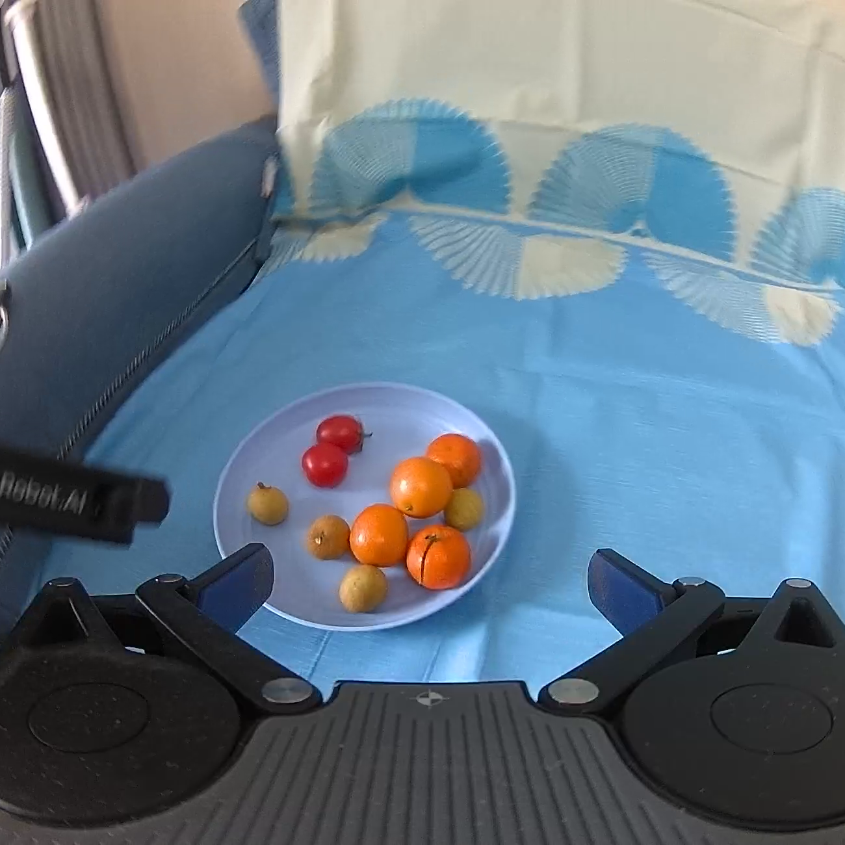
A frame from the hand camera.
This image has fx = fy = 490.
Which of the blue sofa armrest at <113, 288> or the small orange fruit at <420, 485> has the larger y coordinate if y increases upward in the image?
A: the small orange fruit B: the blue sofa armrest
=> B: the blue sofa armrest
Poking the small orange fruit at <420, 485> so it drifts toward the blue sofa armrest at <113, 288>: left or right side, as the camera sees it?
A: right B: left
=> A: right
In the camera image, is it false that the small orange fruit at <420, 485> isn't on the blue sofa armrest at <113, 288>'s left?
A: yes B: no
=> B: no
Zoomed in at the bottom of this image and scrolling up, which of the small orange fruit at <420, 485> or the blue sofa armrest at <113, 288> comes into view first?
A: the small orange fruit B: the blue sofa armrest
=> A: the small orange fruit
